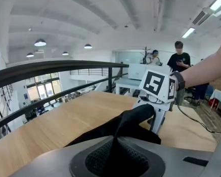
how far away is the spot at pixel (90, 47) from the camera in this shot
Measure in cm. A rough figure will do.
Around 496 centimeters

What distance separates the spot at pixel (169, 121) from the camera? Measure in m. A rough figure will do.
Around 0.26 meters

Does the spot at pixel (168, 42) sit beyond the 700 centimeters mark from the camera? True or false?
False

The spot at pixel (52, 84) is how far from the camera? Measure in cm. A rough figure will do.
Around 582 centimeters

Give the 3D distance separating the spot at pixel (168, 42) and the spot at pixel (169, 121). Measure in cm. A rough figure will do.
Around 583 centimeters

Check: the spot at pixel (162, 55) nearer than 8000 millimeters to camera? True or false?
True

